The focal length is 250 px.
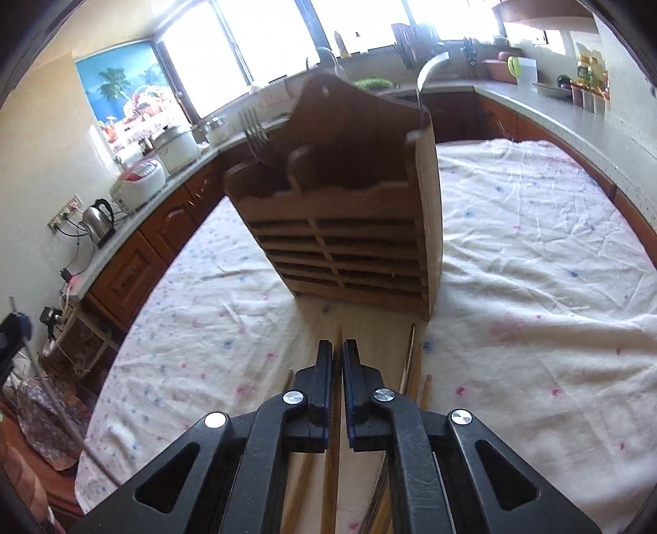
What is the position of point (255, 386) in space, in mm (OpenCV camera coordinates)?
(-67, 90, 197)

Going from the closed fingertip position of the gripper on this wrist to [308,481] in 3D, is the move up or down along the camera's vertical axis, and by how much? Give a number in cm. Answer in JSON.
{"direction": "down", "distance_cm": 9.8}

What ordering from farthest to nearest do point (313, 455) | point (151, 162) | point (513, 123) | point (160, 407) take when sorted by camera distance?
point (151, 162), point (513, 123), point (160, 407), point (313, 455)

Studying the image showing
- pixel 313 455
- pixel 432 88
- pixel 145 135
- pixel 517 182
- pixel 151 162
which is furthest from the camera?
pixel 145 135

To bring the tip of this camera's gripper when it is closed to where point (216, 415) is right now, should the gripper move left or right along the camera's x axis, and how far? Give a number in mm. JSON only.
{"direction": "left", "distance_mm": 38}

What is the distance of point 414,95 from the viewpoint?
2.810 ft

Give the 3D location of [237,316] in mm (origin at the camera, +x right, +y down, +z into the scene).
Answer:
(-106, 39, 263)

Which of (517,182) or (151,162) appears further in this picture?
(151,162)

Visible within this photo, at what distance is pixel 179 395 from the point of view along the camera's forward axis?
21.1 centimetres

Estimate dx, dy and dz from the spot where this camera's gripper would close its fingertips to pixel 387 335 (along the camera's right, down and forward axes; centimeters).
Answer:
(4.2, 0.6, 6.5)

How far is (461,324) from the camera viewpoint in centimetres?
17.7

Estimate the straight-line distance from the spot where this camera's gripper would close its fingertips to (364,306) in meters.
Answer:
0.10

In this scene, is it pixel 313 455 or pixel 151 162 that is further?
pixel 151 162

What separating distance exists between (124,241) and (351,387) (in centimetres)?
113.1

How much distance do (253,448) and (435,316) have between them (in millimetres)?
171

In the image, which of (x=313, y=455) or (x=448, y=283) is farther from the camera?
(x=448, y=283)

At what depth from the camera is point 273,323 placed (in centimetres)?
24.1

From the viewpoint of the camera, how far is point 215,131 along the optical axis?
138.1cm

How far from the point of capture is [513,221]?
226mm

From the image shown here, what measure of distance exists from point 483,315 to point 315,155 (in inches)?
6.67

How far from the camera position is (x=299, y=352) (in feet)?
0.69

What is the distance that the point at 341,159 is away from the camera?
15.8cm

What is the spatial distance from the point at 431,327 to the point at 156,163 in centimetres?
139.8

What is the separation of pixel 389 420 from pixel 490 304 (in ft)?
0.51

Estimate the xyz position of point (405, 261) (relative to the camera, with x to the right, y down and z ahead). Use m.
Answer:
(0.046, -0.013, 0.156)

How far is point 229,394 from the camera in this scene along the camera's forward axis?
19.8cm

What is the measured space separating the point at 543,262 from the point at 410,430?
222mm
